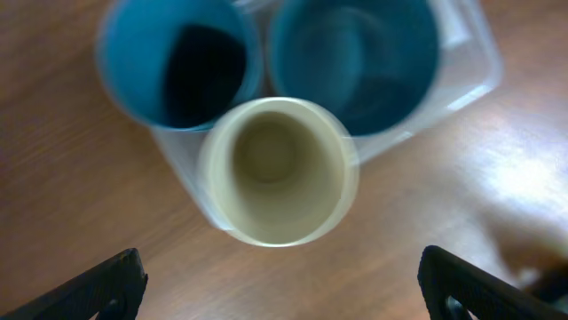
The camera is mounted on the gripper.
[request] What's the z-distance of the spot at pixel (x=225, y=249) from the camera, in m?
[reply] 0.386 metres
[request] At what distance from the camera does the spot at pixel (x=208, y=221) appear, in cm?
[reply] 38.3 centimetres
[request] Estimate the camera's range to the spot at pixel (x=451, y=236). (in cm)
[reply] 38.6 centimetres
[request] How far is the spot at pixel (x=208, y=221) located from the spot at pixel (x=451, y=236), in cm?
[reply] 32.7 centimetres
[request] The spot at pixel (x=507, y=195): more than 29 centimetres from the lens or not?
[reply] yes
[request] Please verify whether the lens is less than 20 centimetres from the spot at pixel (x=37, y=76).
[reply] no
